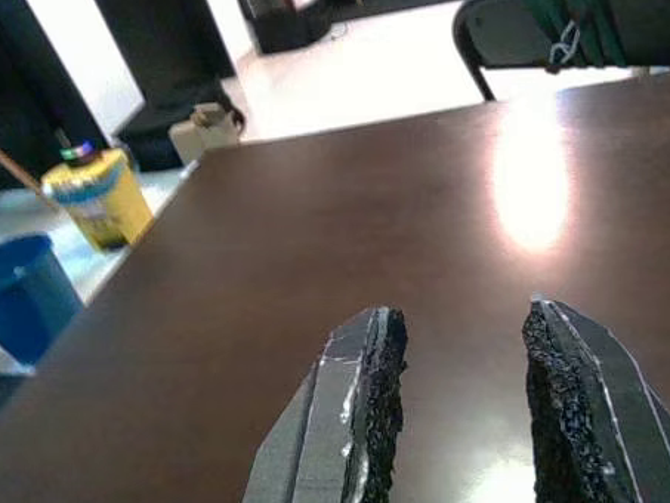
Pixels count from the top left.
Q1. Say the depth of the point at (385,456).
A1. 8.7 cm

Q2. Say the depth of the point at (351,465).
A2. 7.3 cm

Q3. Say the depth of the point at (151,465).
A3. 34.8 cm

